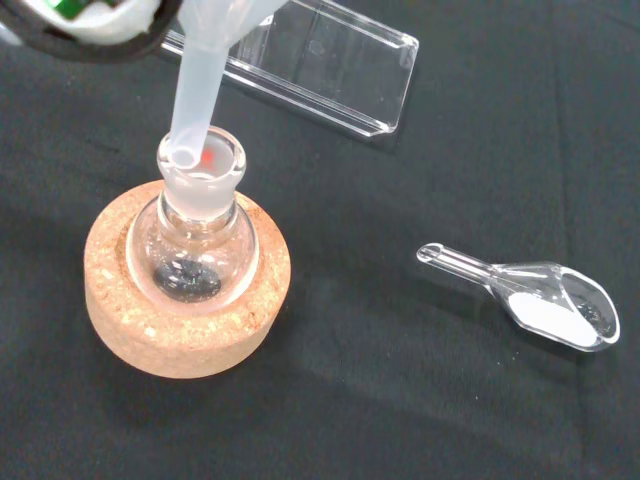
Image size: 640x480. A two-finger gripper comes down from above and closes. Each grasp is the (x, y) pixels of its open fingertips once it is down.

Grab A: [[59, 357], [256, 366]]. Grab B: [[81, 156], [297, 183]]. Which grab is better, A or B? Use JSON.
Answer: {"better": "B", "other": "slips"}

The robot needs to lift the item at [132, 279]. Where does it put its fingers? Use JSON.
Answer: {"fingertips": [[84, 208], [297, 178]]}

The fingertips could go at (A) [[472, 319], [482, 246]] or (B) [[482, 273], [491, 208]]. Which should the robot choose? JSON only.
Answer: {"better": "A", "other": "finger_hits_object"}

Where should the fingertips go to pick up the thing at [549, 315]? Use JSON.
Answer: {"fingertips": [[517, 333], [521, 261]]}

